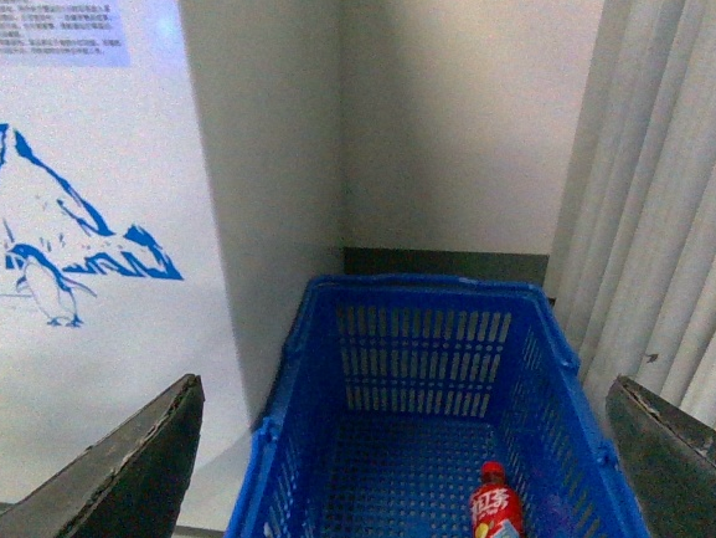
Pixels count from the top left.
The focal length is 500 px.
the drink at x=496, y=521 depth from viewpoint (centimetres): 59.3
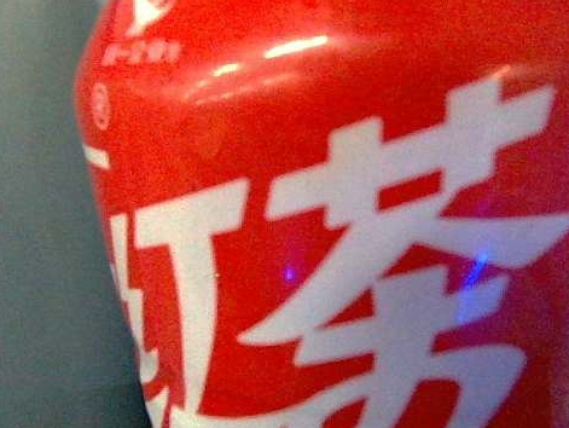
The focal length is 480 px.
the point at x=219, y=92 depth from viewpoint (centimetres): 7.2
